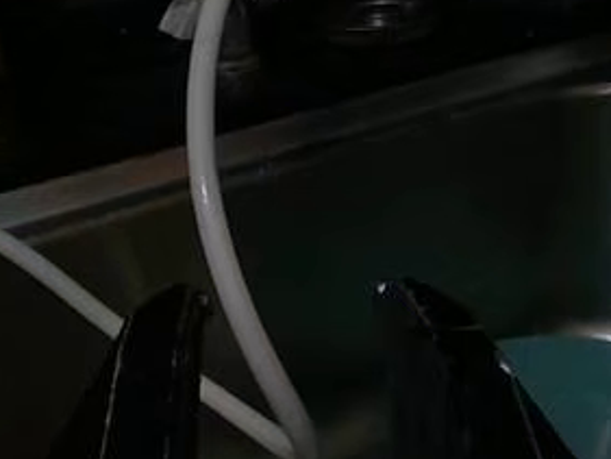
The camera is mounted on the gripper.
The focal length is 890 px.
dist the surface at (248, 77) to the surface at (507, 138): 0.151 m
dist the surface at (544, 279) to the surface at (468, 168): 0.103 m
dist the surface at (457, 366) to the surface at (505, 103): 0.455 m
the surface at (457, 366) or the surface at (507, 138) farther away: The surface at (507, 138)
depth reading for the surface at (468, 168): 0.521 m
